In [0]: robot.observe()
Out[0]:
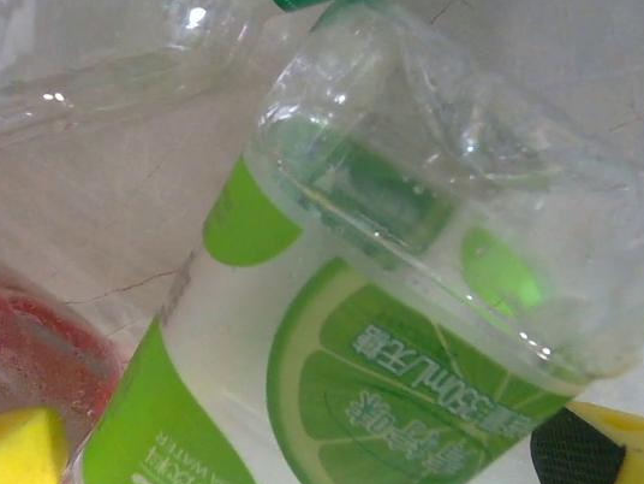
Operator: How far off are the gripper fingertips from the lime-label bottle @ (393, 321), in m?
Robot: 0.048
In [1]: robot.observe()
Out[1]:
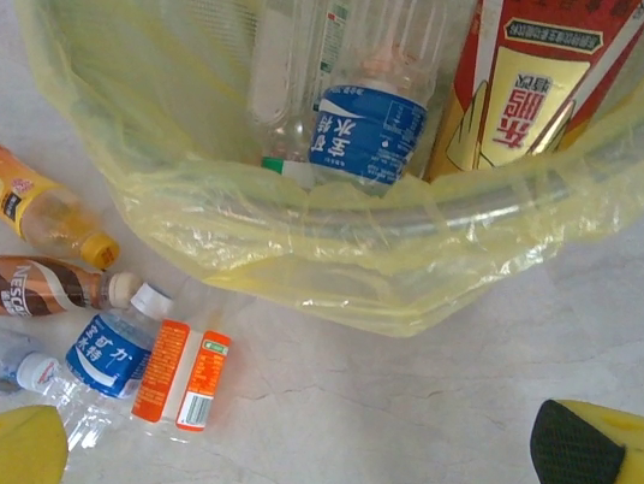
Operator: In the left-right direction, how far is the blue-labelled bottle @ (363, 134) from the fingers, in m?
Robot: right: 0.037
